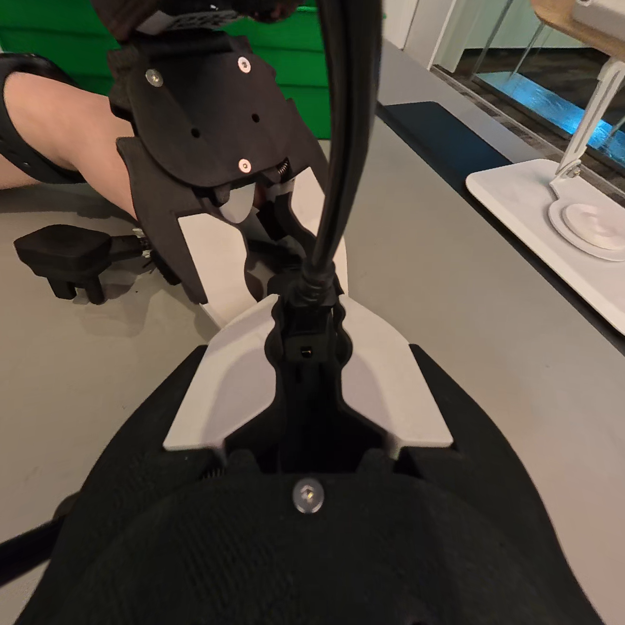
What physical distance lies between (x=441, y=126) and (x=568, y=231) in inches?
8.36

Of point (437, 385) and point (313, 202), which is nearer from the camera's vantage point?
point (437, 385)

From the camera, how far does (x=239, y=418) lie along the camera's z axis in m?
0.069

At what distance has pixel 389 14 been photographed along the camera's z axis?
2352 mm

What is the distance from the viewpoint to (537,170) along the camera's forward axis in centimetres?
31.8

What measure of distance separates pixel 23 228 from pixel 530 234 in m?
0.431

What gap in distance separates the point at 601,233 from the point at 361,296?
0.258 m

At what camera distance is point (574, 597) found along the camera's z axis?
41 millimetres

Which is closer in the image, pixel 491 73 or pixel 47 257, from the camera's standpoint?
pixel 47 257

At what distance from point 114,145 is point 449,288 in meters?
0.237

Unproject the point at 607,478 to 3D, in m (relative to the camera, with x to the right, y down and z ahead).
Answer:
(0.174, 0.098, 0.155)

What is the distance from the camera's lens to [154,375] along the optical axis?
15.4 centimetres

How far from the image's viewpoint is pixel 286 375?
15.3cm

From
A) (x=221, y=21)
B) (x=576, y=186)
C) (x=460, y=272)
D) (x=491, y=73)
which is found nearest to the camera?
(x=221, y=21)

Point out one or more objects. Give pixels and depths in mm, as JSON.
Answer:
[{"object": "black plug", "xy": [306, 341], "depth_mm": 131}]

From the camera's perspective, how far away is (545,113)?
91.06 inches

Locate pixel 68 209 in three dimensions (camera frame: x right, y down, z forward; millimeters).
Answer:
(-194, -82, 209)

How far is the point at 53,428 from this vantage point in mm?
136
